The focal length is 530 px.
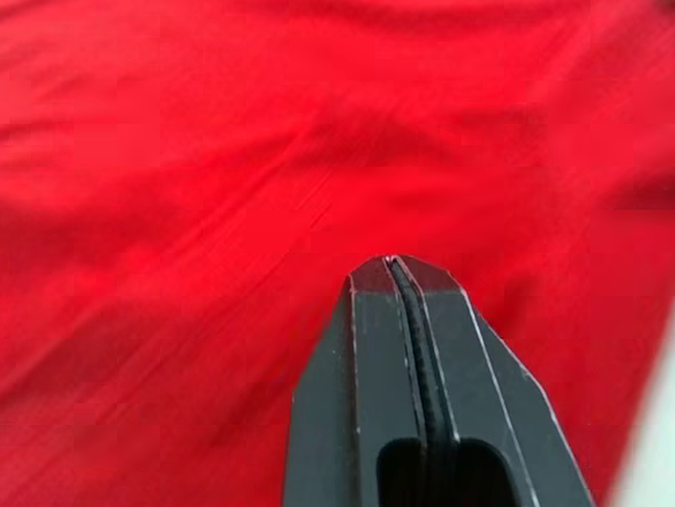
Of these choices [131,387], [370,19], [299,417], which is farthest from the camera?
[370,19]

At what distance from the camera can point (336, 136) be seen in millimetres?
127

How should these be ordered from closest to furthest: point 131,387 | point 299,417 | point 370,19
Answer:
point 299,417 < point 131,387 < point 370,19

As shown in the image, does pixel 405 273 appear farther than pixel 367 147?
No

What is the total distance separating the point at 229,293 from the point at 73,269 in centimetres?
4.2

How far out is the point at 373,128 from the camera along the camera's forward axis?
0.127m

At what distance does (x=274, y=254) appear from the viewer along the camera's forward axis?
0.365ft

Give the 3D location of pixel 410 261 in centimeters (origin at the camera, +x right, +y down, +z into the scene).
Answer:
(1.2, 0.1, 8.7)

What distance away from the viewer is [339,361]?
66 millimetres

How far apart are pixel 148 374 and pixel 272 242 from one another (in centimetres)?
3.6

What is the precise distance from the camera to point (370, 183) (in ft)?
0.399

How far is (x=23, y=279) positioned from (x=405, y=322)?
96 millimetres

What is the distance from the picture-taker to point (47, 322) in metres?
0.112

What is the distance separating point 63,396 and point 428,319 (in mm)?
74

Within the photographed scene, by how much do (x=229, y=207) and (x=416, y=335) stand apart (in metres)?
0.066

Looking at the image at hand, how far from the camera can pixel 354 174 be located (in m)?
0.123

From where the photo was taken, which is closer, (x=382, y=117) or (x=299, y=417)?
(x=299, y=417)

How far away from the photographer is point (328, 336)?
0.071m

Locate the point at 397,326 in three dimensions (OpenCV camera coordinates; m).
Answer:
(0.008, 0.010, 0.070)

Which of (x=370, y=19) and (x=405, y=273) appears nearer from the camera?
(x=405, y=273)

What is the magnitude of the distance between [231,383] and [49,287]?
0.054 metres

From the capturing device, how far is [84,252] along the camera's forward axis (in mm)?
122

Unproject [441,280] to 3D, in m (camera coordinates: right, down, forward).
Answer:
(0.016, 0.004, 0.080)
